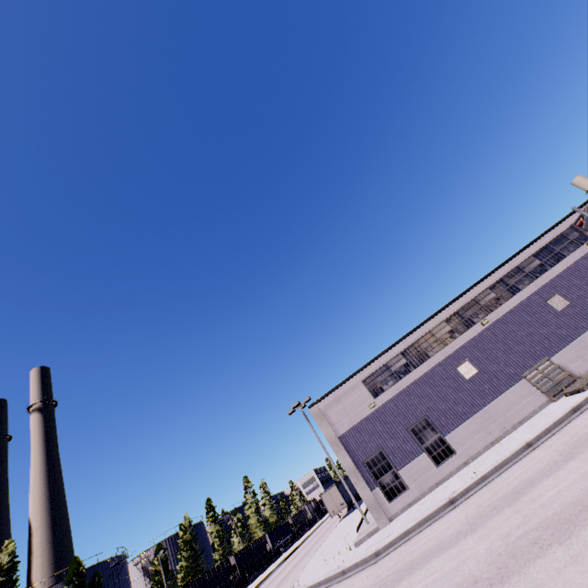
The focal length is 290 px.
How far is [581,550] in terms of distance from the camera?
5.43 m

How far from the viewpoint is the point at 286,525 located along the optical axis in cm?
6372

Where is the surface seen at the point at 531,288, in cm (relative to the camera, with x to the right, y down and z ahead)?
(1608, -40, 1991)

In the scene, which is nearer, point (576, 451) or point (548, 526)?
point (548, 526)

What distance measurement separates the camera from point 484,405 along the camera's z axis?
58.7 ft

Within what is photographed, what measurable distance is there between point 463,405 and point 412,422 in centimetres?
328

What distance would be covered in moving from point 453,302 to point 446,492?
1197 cm

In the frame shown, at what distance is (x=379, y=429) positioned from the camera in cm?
1909

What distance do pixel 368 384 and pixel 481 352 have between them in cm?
759

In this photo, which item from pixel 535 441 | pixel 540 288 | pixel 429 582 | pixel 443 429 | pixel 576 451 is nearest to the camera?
pixel 429 582

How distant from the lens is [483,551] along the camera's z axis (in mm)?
7719

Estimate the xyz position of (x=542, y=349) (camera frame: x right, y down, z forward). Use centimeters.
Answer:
(1539, 344, 1820)

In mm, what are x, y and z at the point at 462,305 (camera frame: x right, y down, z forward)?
(11935, 813, 20812)

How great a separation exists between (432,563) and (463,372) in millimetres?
12337

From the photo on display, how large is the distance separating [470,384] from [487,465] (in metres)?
5.54

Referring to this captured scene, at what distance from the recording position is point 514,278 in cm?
2064

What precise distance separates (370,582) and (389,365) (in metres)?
11.9

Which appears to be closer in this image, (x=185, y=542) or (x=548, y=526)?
(x=548, y=526)

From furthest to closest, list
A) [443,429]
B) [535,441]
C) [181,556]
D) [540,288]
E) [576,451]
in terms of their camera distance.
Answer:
[181,556] → [540,288] → [443,429] → [535,441] → [576,451]

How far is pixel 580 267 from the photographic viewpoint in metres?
19.5

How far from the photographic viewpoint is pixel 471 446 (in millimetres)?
17219

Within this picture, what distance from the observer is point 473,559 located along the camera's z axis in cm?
768

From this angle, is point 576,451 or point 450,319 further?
point 450,319
